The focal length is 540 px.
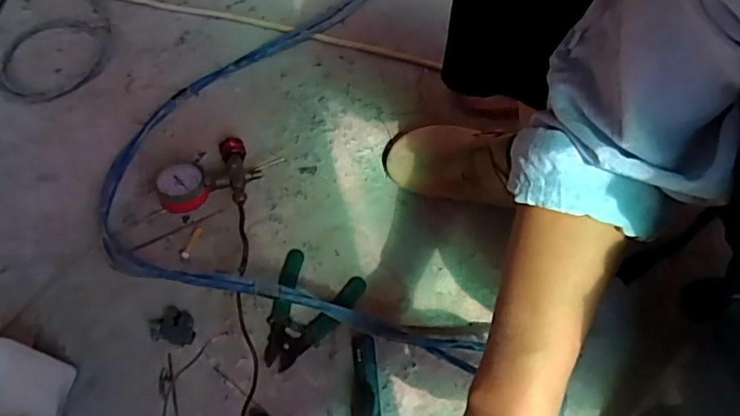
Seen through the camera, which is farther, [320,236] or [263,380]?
[320,236]

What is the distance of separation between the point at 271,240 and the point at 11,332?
293mm

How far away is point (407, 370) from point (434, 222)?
0.180m

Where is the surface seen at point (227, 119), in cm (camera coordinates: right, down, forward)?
(-19.2, -12.0, 72.2)

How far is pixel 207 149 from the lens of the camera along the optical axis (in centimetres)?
70.8

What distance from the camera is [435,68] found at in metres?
0.782

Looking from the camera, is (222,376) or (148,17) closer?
(222,376)

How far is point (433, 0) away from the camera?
2.772 feet

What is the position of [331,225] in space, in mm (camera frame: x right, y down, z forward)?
(-47, 22, 660)

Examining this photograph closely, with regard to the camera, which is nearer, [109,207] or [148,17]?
[109,207]

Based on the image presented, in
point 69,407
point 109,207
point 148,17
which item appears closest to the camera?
point 69,407

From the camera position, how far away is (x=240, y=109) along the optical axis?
733 mm

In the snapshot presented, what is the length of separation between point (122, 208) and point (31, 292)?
132 millimetres

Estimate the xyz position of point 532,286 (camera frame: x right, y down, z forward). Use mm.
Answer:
(103, 50, 340)

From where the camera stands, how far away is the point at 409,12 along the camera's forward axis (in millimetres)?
835

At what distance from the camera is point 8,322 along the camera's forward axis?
59.3cm

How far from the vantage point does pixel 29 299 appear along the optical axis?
0.604 m

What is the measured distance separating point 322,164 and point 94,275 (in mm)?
299

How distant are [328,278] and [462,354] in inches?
6.81

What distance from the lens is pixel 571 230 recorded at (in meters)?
0.344

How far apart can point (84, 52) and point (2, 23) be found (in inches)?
5.68

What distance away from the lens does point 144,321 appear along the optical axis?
605 millimetres

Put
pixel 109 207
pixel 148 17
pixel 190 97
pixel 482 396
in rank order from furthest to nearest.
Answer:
pixel 148 17 → pixel 190 97 → pixel 109 207 → pixel 482 396
